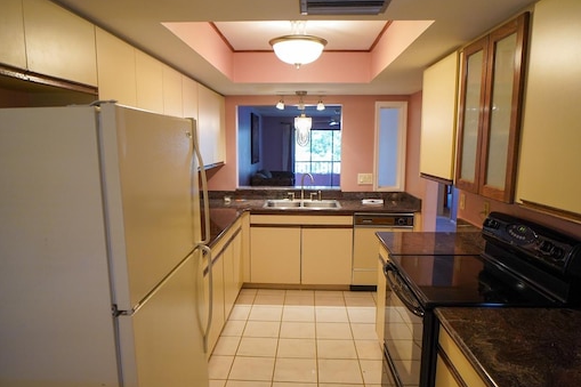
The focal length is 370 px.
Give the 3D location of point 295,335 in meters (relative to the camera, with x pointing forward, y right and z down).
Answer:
(2.90, 0.04, 1.13)

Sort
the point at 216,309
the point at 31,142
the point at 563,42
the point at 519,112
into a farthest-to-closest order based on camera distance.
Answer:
the point at 216,309, the point at 519,112, the point at 563,42, the point at 31,142

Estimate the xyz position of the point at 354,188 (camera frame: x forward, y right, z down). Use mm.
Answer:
(4263, 742, -50)

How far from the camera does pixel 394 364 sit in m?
1.94

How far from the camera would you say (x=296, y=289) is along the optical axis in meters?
3.83

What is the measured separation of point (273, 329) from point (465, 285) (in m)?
1.79

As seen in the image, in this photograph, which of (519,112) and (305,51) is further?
(305,51)

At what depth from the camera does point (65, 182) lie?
975 mm

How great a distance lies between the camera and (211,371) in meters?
2.42

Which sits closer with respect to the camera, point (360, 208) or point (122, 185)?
point (122, 185)

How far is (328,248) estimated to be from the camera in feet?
12.1

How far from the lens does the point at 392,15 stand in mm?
1697

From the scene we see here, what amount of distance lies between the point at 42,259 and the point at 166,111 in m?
1.67

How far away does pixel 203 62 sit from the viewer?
2584 mm

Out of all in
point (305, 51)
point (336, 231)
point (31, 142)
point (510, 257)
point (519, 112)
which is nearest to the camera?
point (31, 142)

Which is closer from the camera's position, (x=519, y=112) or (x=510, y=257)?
(x=519, y=112)

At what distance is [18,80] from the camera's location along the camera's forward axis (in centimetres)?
132

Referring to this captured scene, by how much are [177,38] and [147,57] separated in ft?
1.04

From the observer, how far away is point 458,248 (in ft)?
7.37

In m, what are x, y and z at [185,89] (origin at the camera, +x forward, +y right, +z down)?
(2.90, -0.82, -0.81)

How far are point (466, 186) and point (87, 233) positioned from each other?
1.89m

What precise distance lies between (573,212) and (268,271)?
114 inches

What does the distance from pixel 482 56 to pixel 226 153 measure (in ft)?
9.66
